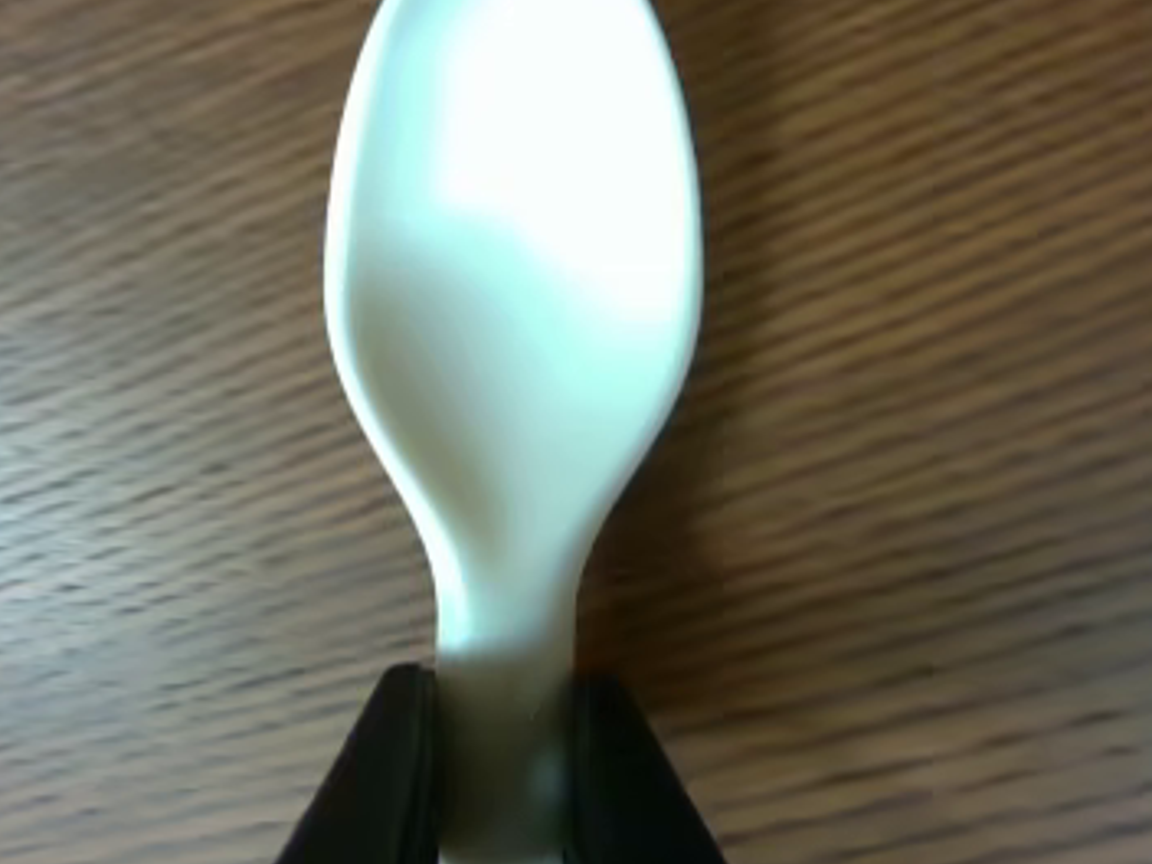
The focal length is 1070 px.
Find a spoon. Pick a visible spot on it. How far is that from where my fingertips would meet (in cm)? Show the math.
Where the fingertips would meet: at (501, 719), depth: about 9.5 cm
Spoon: at (518, 220), depth: about 9.5 cm
Ahead = object depth - fingertip depth = 9.5 - 9.5 = 0.0 cm
Right of the fingertips: about 0.2 cm
Down from the fingertips: about -4.5 cm
Straight-line distance = sqrt(ahead^2 + right^2 + down^2) = sqrt(0.0^2 + 0.2^2 + (-4.5)^2) = 4.5 cm
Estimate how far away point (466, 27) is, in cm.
9.6
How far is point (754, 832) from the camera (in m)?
0.104
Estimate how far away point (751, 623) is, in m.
0.104
